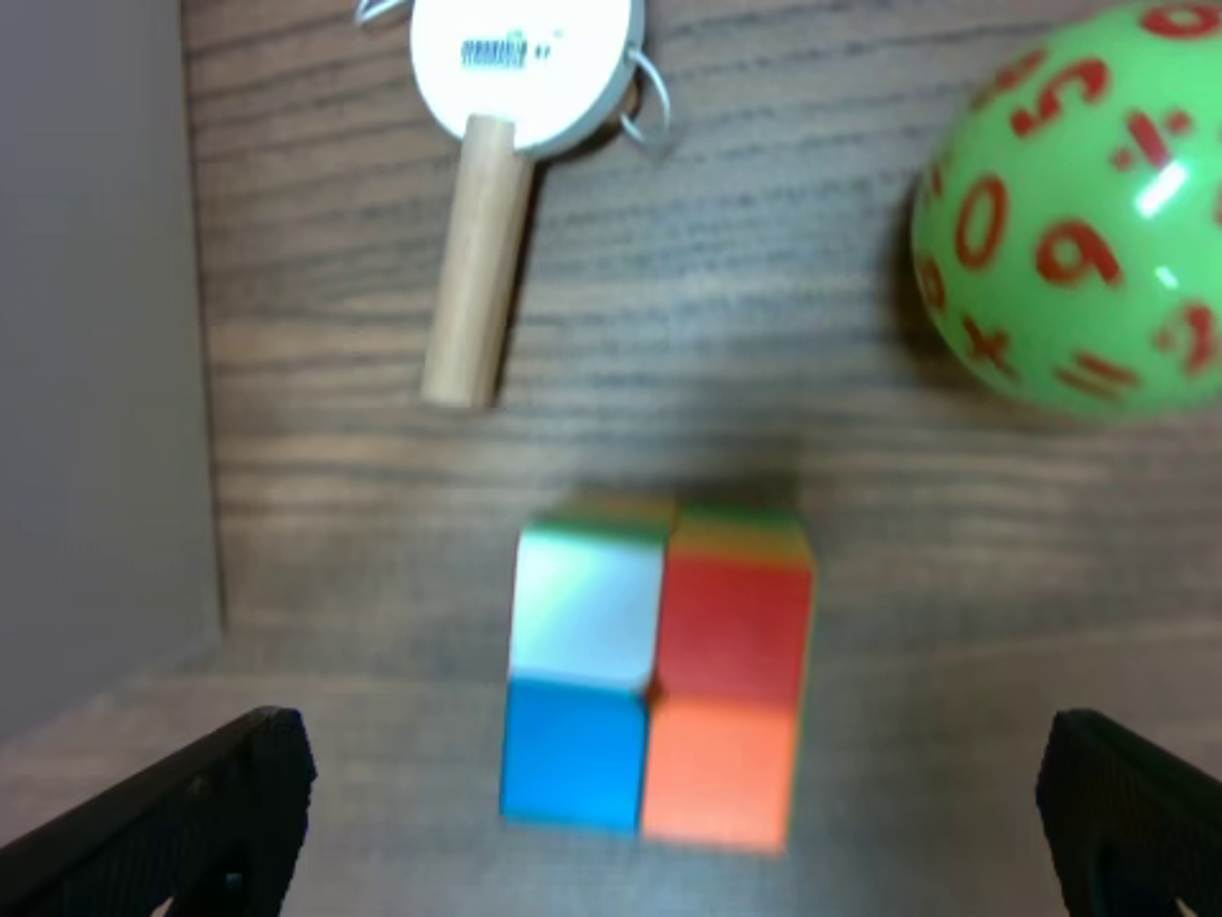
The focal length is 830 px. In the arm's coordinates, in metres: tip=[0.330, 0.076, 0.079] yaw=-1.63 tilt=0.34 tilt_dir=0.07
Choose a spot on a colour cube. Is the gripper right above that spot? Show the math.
Colour cube: at (660, 602)
Where the gripper would land: (673, 645)
Gap right in the image ≈ -0.002 m
Gap up in the image ≈ 0.007 m
Image right, in the arm's axes = (cos(yaw), sin(yaw)) = (cos(-1.63), sin(-1.63)) = (-0.059, -0.998)
Image up, in the arm's axes = (-sin(yaw), cos(yaw)) = (0.998, -0.059)
Move = gap right × image right + gap up × image up = -0.002 × (-0.059, -0.998) + 0.007 × (0.998, -0.059) = (0.007, 0.002) m
New position = tip + move = (0.330, 0.076) + (0.007, 0.002) = (0.337, 0.078) m
Distance to move = √(0.007² + 0.002²) = 0.007 m
Lined up (within 0.02 m)? 0.007 < 0.02, so yes
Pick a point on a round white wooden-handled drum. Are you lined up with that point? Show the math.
Round white wooden-handled drum: at (525, 62)
Where the gripper would land: (673, 645)
Gap right in the image ≈ -0.031 m
Gap up in the image ≈ 0.105 m
Image right, in the arm's axes = (cos(yaw), sin(yaw)) = (cos(-1.63), sin(-1.63)) = (-0.059, -0.998)
Image up, in the arm's axes = (-sin(yaw), cos(yaw)) = (0.998, -0.059)
Move = gap right × image right + gap up × image up = -0.031 × (-0.059, -0.998) + 0.105 × (0.998, -0.059) = (0.107, 0.025) m
New position = tip + move = (0.330, 0.076) + (0.107, 0.025) = (0.437, 0.101) m
Distance to move = √(0.107² + 0.025²) = 0.110 m
Lined up (within 0.02 m)? 0.110 ≥ 0.02, so no
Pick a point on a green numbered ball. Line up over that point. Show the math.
Green numbered ball: at (1146, 179)
Where the gripper would land: (673, 645)
Gap right in the image ≈ 0.063 m
Gap up in the image ≈ 0.070 m
Image right, in the arm's axes = (cos(yaw), sin(yaw)) = (cos(-1.63), sin(-1.63)) = (-0.059, -0.998)
Image up, in the arm's axes = (-sin(yaw), cos(yaw)) = (0.998, -0.059)
Move = gap right × image right + gap up × image up = 0.063 × (-0.059, -0.998) + 0.070 × (0.998, -0.059) = (0.066, -0.067) m
New position = tip + move = (0.330, 0.076) + (0.066, -0.067) = (0.396, 0.009) m
Distance to move = √(0.066² + (-0.067)²) = 0.094 m
Lined up already (within 0.02 m)? 0.094 ≥ 0.02, so no
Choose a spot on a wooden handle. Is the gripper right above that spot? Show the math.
Wooden handle: at (497, 174)
Where the gripper would land: (673, 645)
Gap right in the image ≈ -0.037 m
Gap up in the image ≈ 0.084 m
Image right, in the arm's axes = (cos(yaw), sin(yaw)) = (cos(-1.63), sin(-1.63)) = (-0.059, -0.998)
Image up, in the arm's axes = (-sin(yaw), cos(yaw)) = (0.998, -0.059)
Move = gap right × image right + gap up × image up = -0.037 × (-0.059, -0.998) + 0.084 × (0.998, -0.059) = (0.086, 0.032) m
New position = tip + move = (0.330, 0.076) + (0.086, 0.032) = (0.416, 0.108) m
Distance to move = √(0.086² + 0.032²) = 0.092 m
Lined up (within 0.02 m)? 0.092 ≥ 0.02, so no
